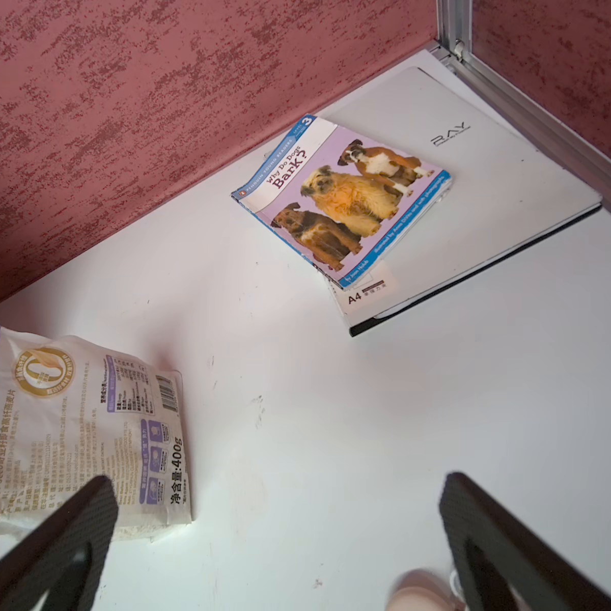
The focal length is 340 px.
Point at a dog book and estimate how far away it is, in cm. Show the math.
Pixel: (338, 192)
Edge pixels: (290, 245), (383, 143)
Size in the image = sqrt((383 - 290)^2 + (245 - 143)^2) = 138 px
True size: about 15.2 cm
Distance from the camera = focal length * true size / size in the image = 340 * 15.2 / 138 = 37.4 cm
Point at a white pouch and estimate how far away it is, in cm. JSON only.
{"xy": [36, 414], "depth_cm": 26.2}
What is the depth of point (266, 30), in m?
0.47
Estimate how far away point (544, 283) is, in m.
0.29
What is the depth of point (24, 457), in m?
0.24
